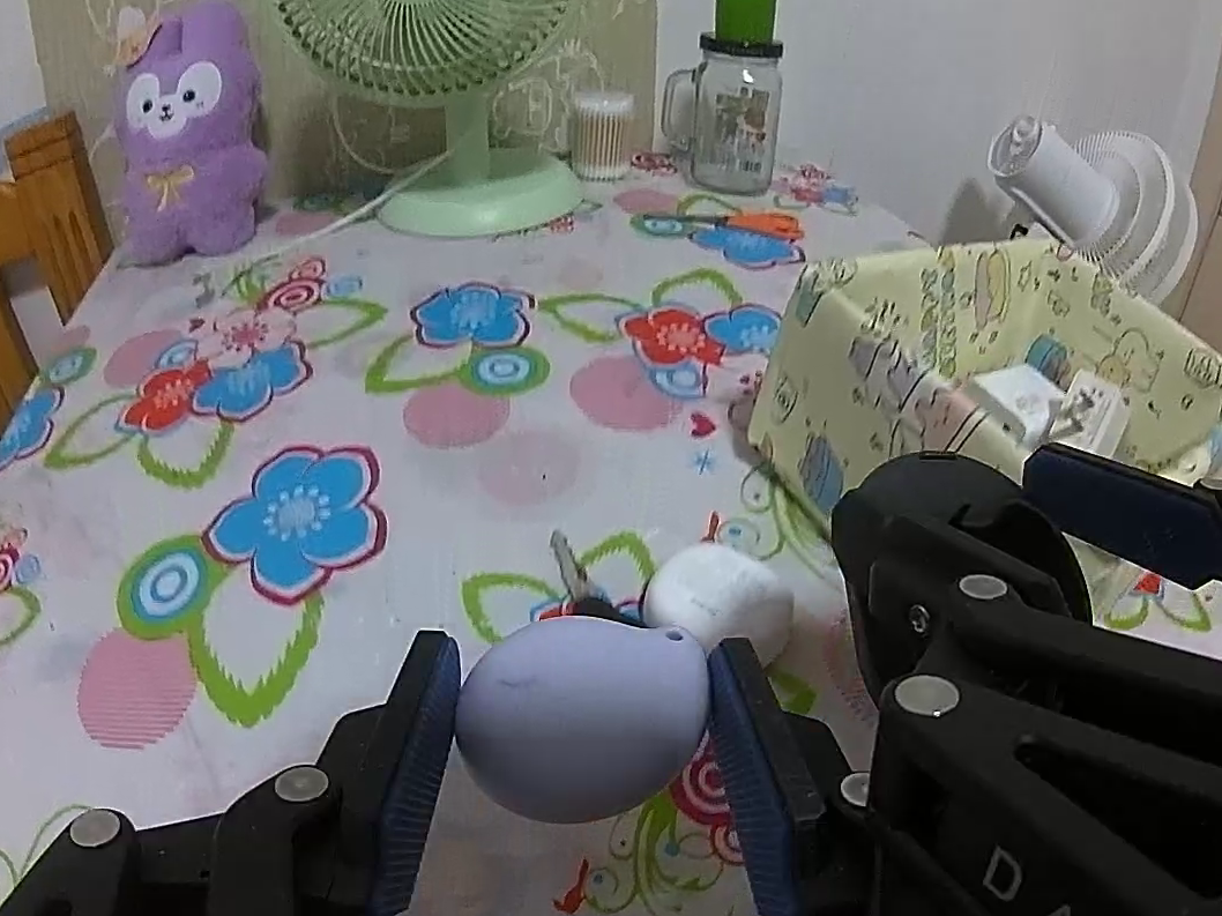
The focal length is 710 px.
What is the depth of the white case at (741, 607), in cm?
25.6
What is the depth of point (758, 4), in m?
0.478
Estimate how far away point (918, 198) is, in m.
0.797
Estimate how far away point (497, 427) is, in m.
0.341
